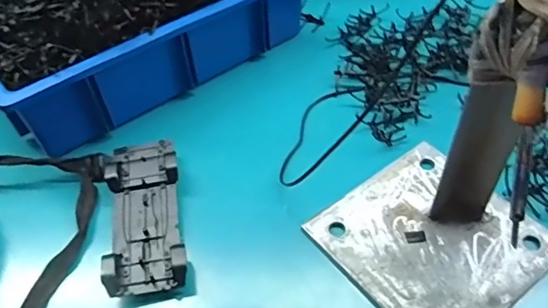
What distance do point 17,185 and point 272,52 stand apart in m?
0.395

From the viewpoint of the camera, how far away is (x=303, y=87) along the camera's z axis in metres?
0.688

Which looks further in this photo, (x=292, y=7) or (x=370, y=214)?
(x=292, y=7)

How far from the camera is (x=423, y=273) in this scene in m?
0.479

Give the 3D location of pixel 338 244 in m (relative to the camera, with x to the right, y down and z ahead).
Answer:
(0.067, 0.094, 0.505)

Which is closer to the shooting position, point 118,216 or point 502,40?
point 502,40

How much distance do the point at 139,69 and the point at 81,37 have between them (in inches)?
2.88

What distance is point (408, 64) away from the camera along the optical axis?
69.3 cm

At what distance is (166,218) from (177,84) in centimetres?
21.2

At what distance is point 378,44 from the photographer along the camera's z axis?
0.730 metres

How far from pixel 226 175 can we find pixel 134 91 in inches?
6.46

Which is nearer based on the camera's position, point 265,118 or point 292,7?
point 265,118

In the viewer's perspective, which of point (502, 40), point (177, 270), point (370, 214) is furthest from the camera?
point (370, 214)

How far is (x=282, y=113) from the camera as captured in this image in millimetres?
657

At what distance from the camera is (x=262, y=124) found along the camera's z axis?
64.7 cm

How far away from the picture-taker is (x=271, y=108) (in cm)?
67.2

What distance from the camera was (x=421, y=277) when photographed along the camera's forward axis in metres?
0.477

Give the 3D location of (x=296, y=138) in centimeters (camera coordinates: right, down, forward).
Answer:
(2.8, -1.8, 61.3)

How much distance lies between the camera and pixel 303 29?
0.788 metres

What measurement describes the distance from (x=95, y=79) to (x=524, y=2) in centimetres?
44.9

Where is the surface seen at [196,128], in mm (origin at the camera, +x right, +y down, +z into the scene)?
(-101, -33, 657)

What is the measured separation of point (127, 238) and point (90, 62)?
0.679ft

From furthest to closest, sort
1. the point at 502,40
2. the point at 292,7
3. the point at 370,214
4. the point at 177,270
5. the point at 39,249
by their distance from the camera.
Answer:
the point at 292,7 → the point at 39,249 → the point at 370,214 → the point at 177,270 → the point at 502,40
